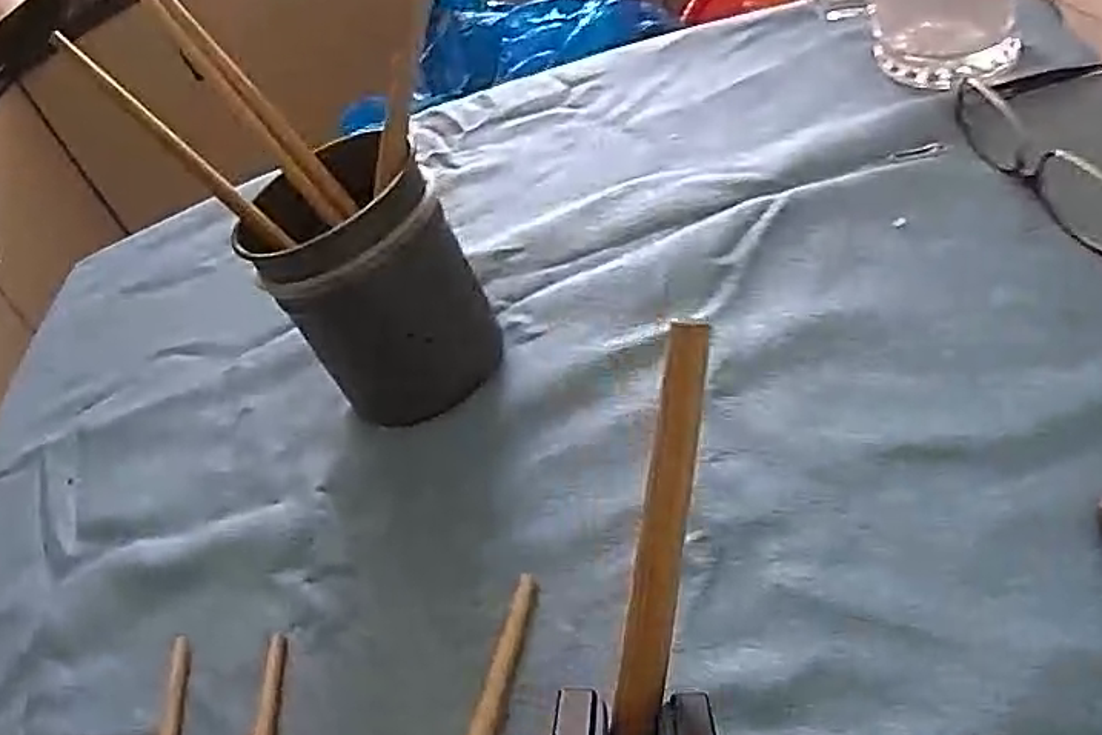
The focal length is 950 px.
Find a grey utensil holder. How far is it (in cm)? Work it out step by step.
Position in the image: (383, 295)
Edge pixels: (303, 335), (450, 229)
Size in the image = sqrt((450 - 303)^2 + (335 - 229)^2) = 181 px
Real size ≈ 7.2 cm
Distance = focal length * real size / size in the image = 950 * 7.2 / 181 = 37.8 cm
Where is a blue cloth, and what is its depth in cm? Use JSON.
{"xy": [912, 643], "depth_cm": 26.7}
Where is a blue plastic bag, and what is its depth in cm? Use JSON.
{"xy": [477, 25], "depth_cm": 87.0}
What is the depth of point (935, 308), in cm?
34.6
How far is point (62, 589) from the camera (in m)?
0.40
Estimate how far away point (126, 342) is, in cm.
53.3
